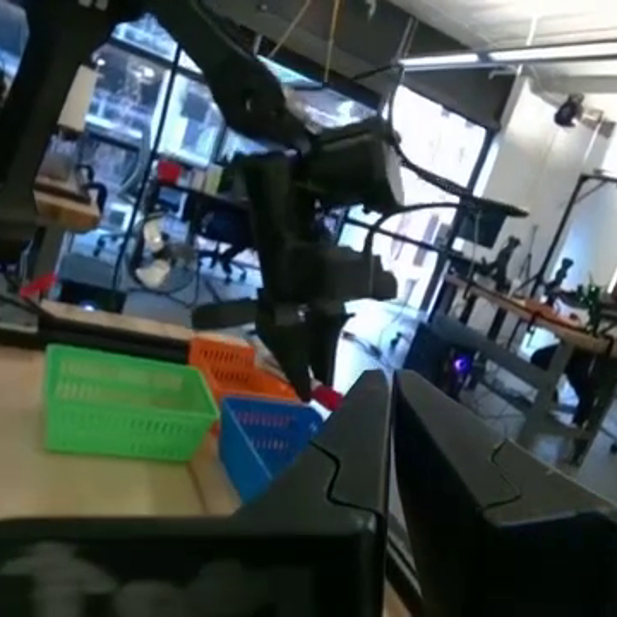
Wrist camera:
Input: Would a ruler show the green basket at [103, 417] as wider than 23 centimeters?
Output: No
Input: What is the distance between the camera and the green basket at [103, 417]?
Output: Roughly 0.474 meters
